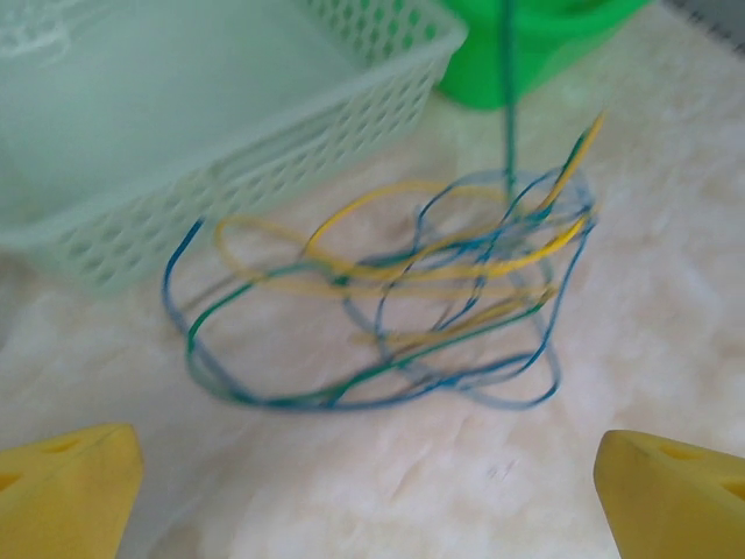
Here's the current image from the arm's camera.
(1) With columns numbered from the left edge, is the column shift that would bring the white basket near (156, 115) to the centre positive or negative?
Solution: positive
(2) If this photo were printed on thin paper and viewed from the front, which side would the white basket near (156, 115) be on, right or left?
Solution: left
